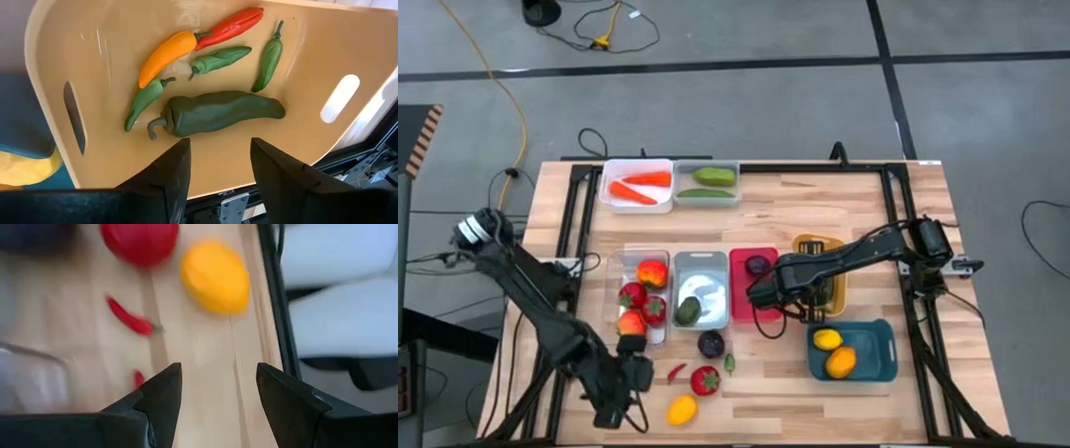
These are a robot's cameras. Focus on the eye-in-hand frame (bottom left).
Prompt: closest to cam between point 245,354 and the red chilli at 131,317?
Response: The red chilli at 131,317.

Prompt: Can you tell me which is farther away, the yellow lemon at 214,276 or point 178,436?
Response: Point 178,436.

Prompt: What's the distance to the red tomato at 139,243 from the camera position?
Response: 15.5 cm.

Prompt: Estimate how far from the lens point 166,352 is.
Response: 20.5 cm.

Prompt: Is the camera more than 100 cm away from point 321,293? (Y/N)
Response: N.

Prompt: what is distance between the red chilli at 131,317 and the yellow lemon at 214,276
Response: 8.7 cm.

